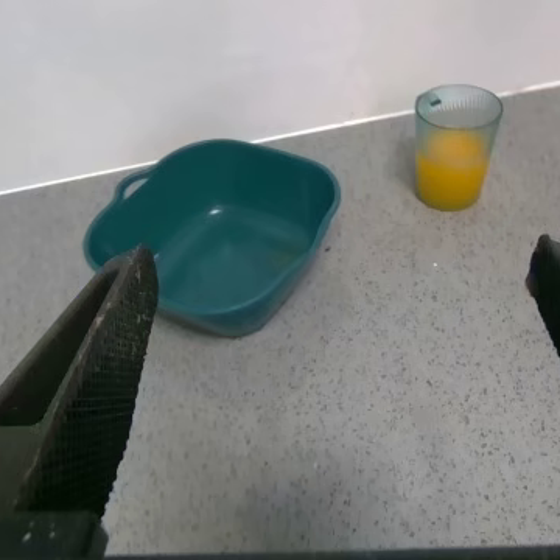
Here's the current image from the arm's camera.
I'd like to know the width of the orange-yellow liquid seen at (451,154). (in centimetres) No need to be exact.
About 7 centimetres
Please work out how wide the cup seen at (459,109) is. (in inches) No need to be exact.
About 3 inches
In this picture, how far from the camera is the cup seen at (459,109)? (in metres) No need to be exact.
About 0.53 metres
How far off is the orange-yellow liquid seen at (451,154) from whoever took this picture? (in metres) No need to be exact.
About 0.50 metres
